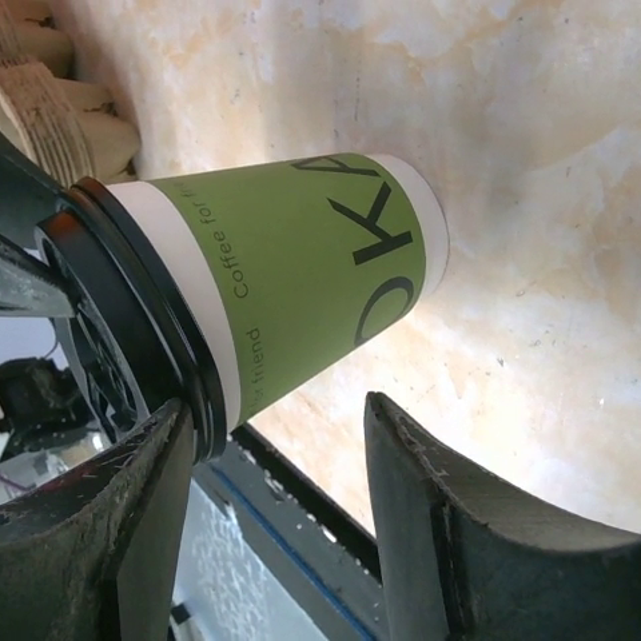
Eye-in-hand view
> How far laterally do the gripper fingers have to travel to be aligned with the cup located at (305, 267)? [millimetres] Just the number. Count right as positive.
6
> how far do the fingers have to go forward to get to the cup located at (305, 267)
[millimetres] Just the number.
35
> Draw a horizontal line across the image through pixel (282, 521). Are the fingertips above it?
yes
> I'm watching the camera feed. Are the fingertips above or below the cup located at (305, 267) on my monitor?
below
